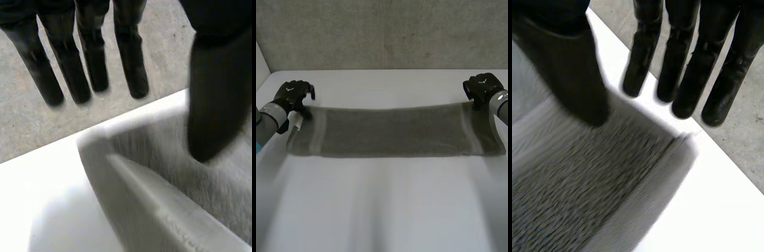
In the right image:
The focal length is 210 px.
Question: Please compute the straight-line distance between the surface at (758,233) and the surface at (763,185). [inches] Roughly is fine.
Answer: 5 in

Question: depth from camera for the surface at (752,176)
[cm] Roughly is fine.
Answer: Approximately 45 cm.

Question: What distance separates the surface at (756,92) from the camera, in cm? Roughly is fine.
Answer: Approximately 42 cm.

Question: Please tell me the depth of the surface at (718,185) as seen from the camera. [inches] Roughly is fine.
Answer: Depth: 15 in.

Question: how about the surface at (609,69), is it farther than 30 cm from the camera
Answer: Yep.

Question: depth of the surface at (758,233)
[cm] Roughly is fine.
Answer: 37 cm from the camera.

